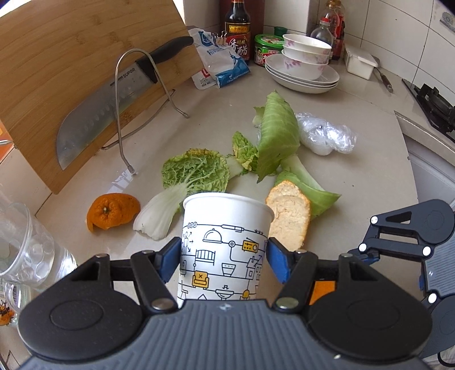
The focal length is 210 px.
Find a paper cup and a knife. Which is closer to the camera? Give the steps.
Paper cup: pixel (225, 235), depth ≈ 11.8 cm
Knife: pixel (95, 113), depth ≈ 21.4 cm
Compare the depths: 11.8 < 21.4
Closer: paper cup
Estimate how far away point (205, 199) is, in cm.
12.6
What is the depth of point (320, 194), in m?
0.206
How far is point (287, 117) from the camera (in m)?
0.245
